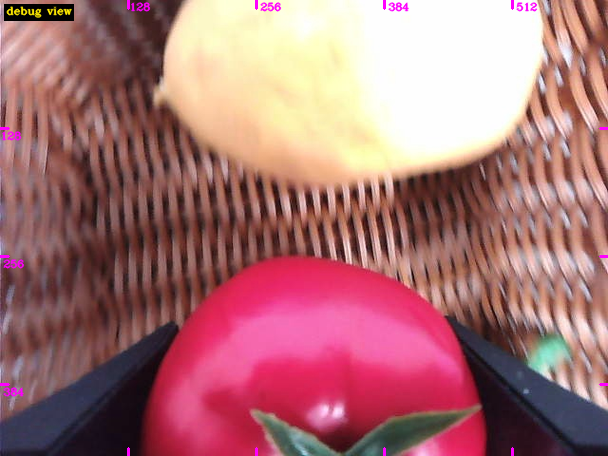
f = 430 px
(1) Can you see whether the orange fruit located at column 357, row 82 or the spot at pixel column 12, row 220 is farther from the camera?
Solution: the spot at pixel column 12, row 220
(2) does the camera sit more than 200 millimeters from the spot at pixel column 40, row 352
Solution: no
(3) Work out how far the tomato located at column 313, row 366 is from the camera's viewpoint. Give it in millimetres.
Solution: 77 millimeters
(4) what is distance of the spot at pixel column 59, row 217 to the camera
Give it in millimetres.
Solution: 137 millimeters
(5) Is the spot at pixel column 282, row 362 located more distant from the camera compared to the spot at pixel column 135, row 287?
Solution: no
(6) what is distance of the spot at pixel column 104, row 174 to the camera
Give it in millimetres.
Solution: 150 millimeters
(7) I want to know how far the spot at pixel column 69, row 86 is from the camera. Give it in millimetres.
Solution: 136 millimeters
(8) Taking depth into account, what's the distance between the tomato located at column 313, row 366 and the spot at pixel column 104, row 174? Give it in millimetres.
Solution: 111 millimeters
